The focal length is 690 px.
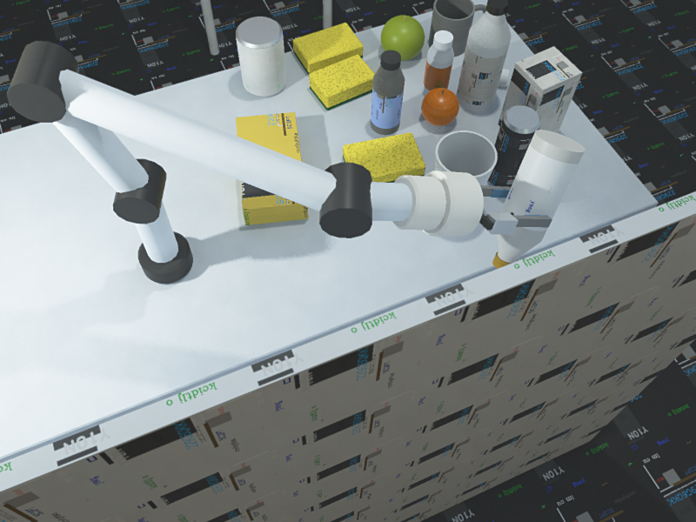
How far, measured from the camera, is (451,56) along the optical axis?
1.098m

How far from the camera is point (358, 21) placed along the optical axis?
2.297m

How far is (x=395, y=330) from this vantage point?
1.808 ft

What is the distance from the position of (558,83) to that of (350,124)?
1.082 ft

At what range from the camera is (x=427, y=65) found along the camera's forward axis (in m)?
1.118

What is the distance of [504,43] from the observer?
1.036m

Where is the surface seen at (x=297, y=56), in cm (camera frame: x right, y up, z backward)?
(-8.7, 35.7, -119.8)

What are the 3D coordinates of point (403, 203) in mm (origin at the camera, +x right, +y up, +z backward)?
(59, 62, -732)

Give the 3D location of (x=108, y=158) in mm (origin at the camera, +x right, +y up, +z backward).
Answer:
(-265, 113, -761)

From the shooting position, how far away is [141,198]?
0.803m

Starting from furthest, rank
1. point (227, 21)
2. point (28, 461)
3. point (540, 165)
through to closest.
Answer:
point (227, 21) > point (540, 165) > point (28, 461)

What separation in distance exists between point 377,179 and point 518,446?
1.799ft

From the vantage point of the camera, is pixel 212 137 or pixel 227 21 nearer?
pixel 212 137

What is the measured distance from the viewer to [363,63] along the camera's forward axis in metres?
1.155

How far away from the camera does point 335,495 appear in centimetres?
92.4

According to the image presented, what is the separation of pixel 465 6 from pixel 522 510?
3.379 ft

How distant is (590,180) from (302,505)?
649 millimetres

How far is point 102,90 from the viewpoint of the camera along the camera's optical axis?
2.223ft

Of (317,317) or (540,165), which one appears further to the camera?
(317,317)

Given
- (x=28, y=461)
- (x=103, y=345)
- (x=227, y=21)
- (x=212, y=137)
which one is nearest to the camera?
(x=28, y=461)

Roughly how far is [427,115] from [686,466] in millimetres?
1027

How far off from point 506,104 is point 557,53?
0.106 m
